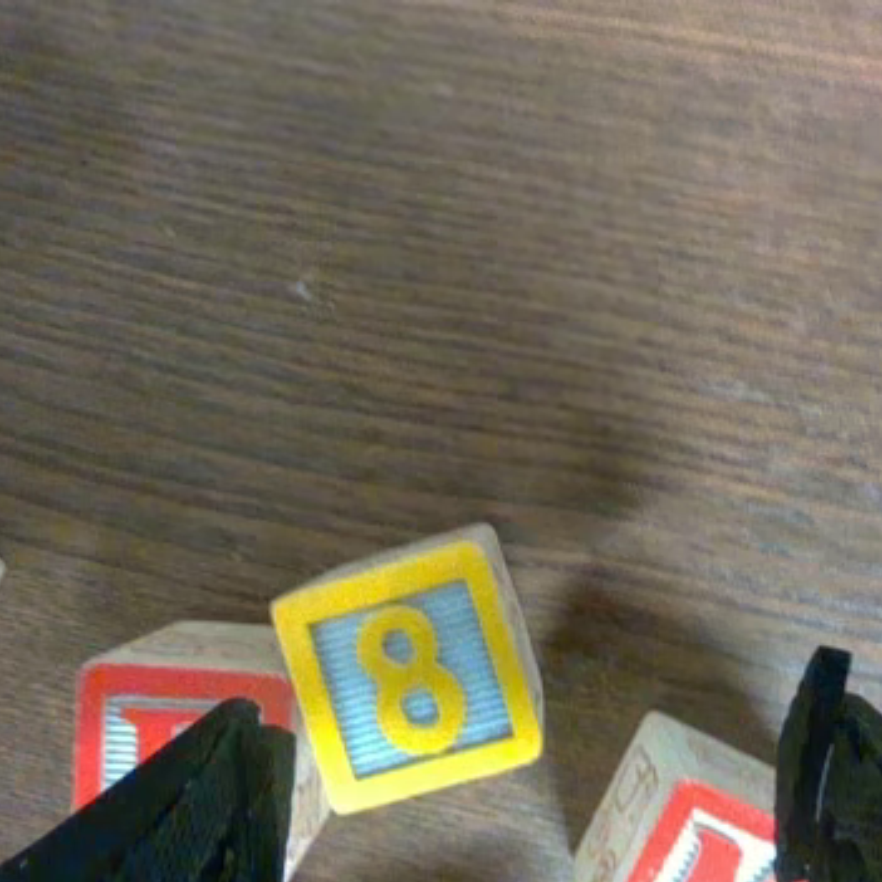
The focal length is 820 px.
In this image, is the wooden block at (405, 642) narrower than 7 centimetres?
yes
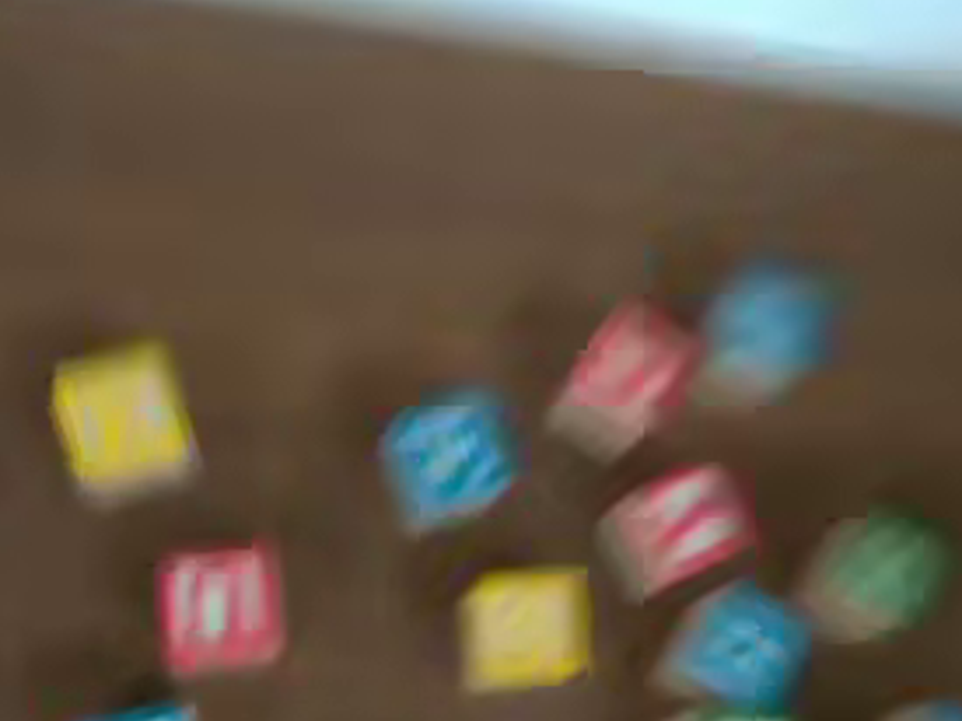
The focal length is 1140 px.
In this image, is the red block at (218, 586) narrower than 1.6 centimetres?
no
